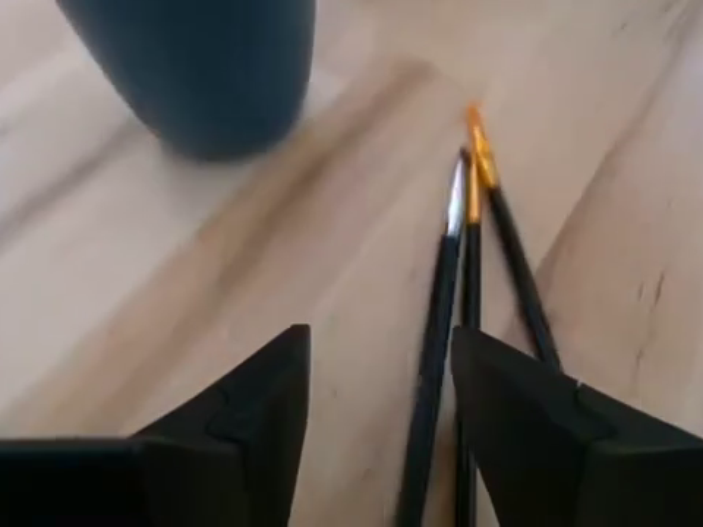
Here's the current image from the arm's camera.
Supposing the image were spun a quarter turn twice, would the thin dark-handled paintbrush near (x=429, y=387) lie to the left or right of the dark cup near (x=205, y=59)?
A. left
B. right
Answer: A. left
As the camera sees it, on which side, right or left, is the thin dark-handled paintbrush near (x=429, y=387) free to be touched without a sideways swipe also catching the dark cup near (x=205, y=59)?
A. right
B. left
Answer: A. right
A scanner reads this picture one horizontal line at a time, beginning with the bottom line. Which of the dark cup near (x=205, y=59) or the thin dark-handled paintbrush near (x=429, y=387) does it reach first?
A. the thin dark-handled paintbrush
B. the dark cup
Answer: A. the thin dark-handled paintbrush
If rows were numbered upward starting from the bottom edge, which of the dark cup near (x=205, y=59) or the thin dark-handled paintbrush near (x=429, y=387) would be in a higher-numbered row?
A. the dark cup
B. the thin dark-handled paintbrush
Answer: A. the dark cup
